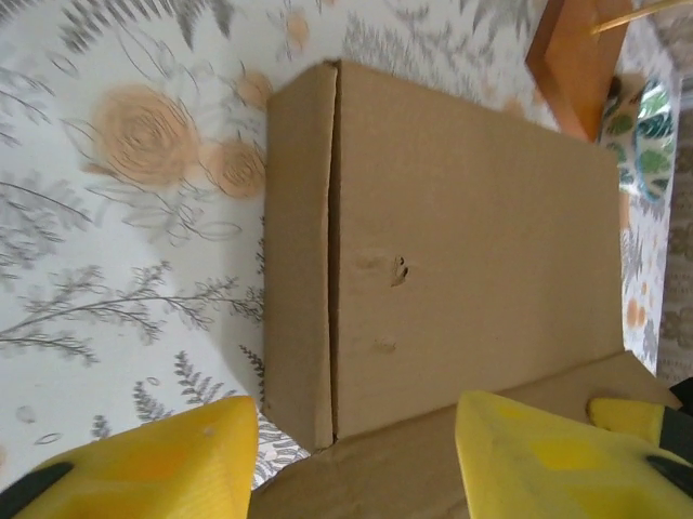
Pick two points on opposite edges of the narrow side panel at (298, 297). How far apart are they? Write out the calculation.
Physical size ≈ 15.4 cm
Opposite edges: (297, 441), (301, 76)
Size in the image = √((301 − 297)² + (441 − 76)²) = 365 px
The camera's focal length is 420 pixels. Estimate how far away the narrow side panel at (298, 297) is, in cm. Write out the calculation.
Distance = focal length × physical size / size in the image = 420 × 15.4 / 365 = 17.7 cm
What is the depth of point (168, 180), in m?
0.178
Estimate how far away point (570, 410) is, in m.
0.250
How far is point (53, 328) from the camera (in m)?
0.153
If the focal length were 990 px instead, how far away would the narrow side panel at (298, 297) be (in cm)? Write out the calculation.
Distance = focal length × physical size / size in the image = 990 × 15.4 / 365 = 41.8 cm
